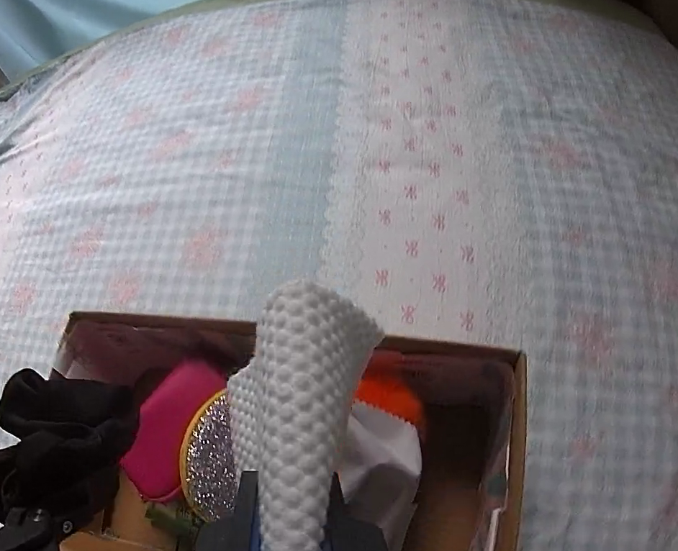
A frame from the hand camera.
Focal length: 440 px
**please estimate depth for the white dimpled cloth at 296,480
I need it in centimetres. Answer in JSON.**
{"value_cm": 9.1}

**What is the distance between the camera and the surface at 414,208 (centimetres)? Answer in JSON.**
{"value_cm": 37.3}

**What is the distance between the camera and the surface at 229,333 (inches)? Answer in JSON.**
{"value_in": 9.9}

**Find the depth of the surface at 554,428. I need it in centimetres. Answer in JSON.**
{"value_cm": 27.2}

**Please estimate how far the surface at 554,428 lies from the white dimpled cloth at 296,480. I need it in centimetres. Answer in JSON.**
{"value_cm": 25.0}

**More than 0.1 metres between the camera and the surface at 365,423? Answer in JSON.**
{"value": true}

